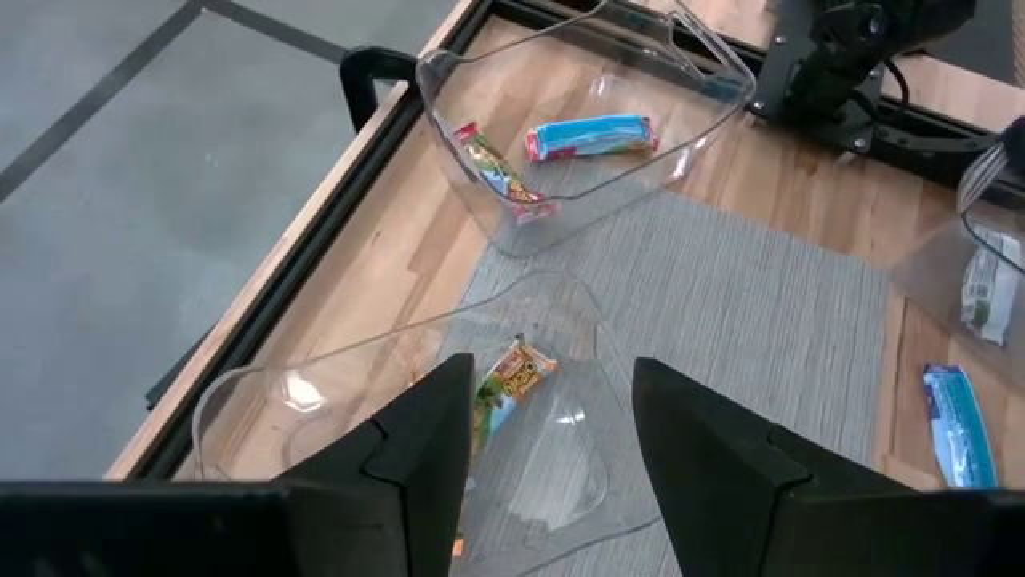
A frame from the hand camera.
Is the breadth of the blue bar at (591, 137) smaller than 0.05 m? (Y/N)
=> Y.
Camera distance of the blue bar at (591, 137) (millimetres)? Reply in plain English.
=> Relative to the camera, the blue bar at (591, 137) sits at a depth of 507 mm.
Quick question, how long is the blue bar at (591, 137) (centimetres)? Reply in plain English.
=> The longest measurement of the blue bar at (591, 137) is around 13.1 cm.
